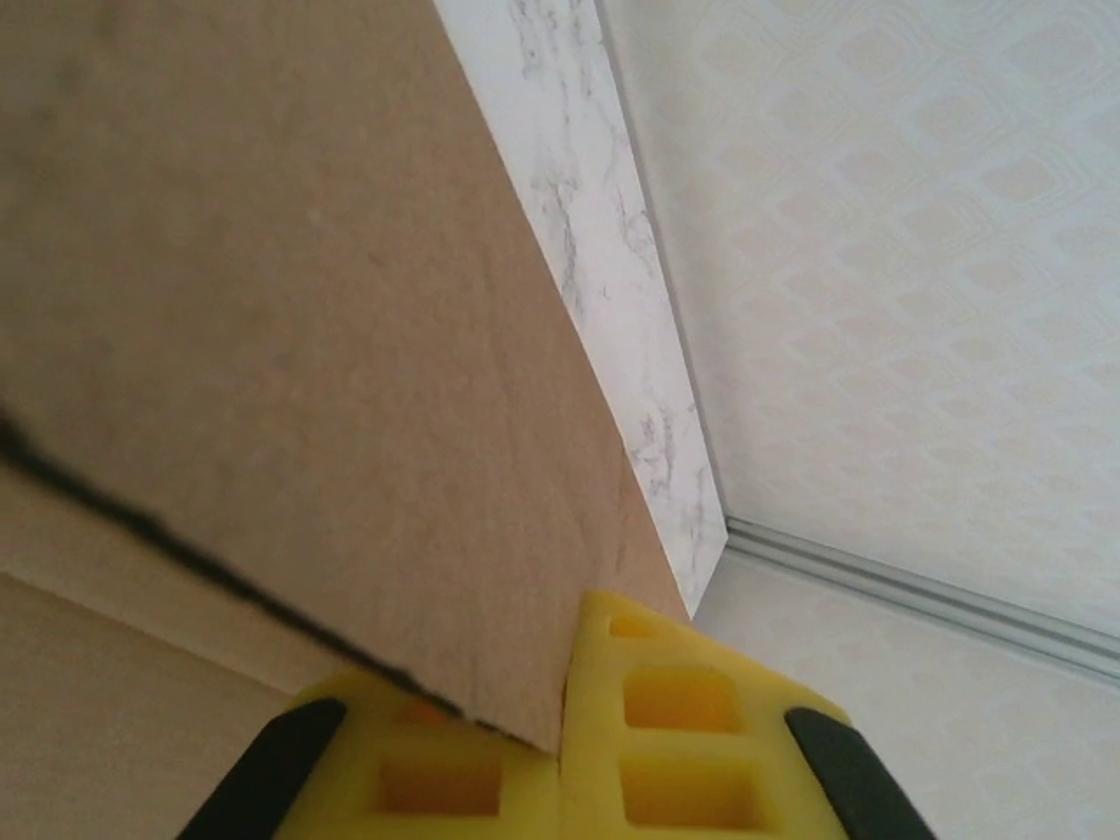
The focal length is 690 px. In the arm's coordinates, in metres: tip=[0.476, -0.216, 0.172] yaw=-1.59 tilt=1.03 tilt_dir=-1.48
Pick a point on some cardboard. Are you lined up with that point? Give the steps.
Cardboard: at (289, 336)
Spot straight below the gripper: (19, 391)
Error right in the picture ~ -0.032 m (as if seen from straight overhead; perspective puts the point's pixel right of the landing spot)
Error up in the picture ~ 0.050 m
Picture right, in the arm's axes = (cos(yaw), sin(yaw)) = (cos(-1.59), sin(-1.59)) = (-0.019, -1.000)
Picture up, in the arm's axes = (-sin(yaw), cos(yaw)) = (1.000, -0.019)
Move = error right * picture right + error up * picture up = -0.032 * (-0.019, -1.000) + 0.050 * (1.000, -0.019) = (0.051, 0.031) m
Goal = tip + move = (0.476, -0.216) + (0.051, 0.031) = (0.527, -0.185) m
Length of the move = sqrt(0.051**2 + 0.031**2) = 0.060 m
Lined up (within 0.02 m)? 0.060 >= 0.02, so no
